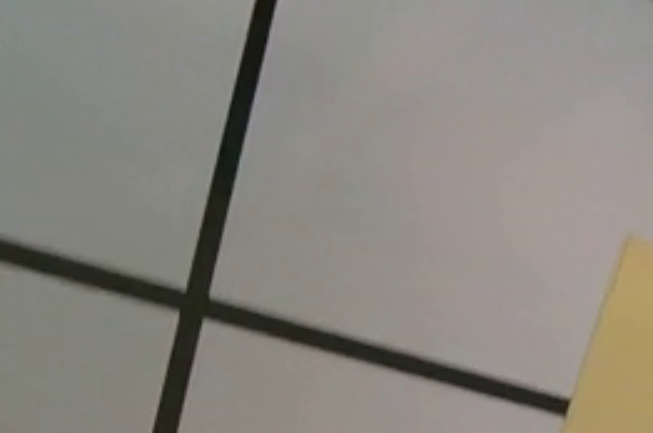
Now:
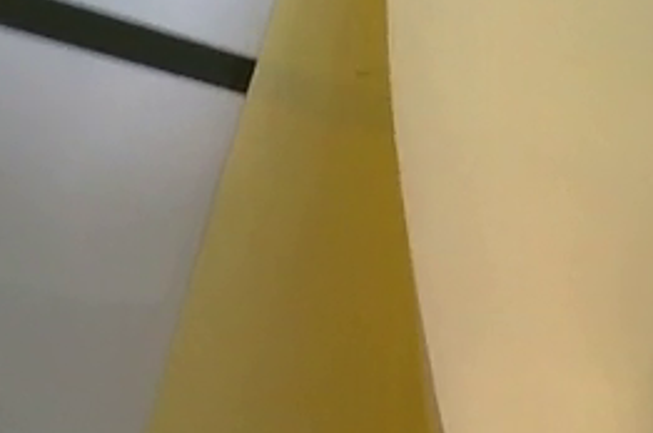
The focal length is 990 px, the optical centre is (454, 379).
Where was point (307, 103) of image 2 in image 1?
[606, 423]
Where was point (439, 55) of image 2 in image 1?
out of view
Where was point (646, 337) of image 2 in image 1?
out of view
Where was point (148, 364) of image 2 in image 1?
out of view
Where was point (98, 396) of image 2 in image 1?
out of view
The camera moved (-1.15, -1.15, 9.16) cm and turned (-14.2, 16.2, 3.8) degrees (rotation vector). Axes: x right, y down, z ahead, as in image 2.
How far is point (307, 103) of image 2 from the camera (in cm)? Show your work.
In image 1: (606, 423)
Lens distortion: small
Without the rotation = (606, 423) rotated by (14.2, -16.2, -3.8) degrees = (317, 173)
Disparity in y = 173 - 103 = 70 px
Pixels from centre = 173 - 379 = -206 px
Depth = (focal length * move down - pixels from centre * move ahead) / disparity = (990 * (-1.15) - (-206) * 9.16) / 70 = (-1138.5 - (-1886.96)) / 70 = 748.46 / 70 = 10.7 cm
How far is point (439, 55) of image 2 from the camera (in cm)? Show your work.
In image 1: out of view, so can't triangulate
Depth: about 11.4 cm
